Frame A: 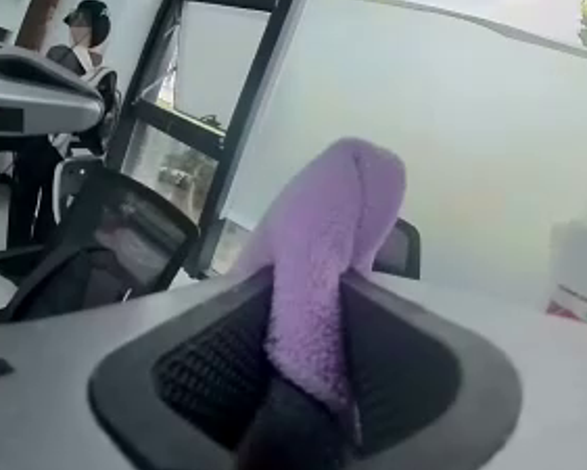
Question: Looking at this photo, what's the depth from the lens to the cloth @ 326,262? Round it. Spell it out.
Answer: eleven centimetres

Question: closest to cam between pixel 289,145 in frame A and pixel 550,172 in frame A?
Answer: pixel 550,172 in frame A

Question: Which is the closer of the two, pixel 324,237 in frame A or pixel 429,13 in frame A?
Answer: pixel 324,237 in frame A

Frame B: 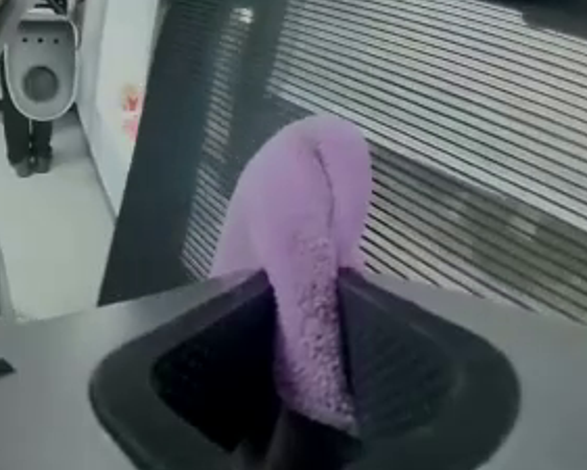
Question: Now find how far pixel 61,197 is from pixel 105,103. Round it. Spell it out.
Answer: fifty-three centimetres

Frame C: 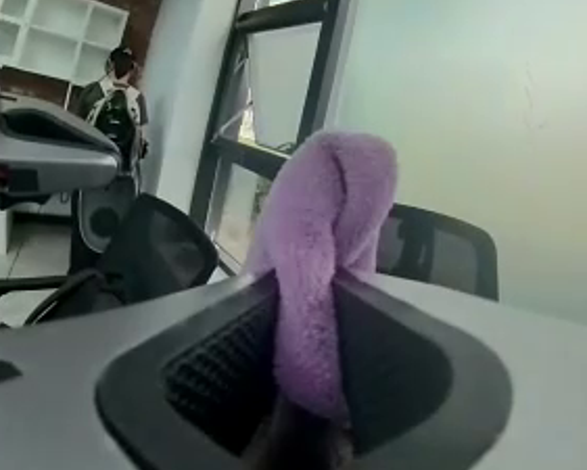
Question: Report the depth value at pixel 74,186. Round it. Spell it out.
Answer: twenty centimetres

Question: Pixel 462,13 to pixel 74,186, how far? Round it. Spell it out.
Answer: one hundred twenty-two centimetres

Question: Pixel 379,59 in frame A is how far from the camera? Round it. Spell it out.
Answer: one hundred twenty centimetres

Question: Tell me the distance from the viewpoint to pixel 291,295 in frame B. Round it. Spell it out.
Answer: eleven centimetres

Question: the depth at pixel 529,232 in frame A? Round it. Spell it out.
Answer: one hundred eleven centimetres

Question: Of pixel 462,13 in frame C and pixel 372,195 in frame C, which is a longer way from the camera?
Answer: pixel 462,13 in frame C

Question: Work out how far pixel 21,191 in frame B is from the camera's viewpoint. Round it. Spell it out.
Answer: one hundred thirty-one centimetres

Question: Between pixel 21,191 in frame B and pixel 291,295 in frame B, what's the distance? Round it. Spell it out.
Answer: one hundred eighty centimetres

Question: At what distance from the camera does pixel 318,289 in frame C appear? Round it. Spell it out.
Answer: eleven centimetres

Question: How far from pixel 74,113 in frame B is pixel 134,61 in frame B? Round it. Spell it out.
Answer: ninety-five centimetres

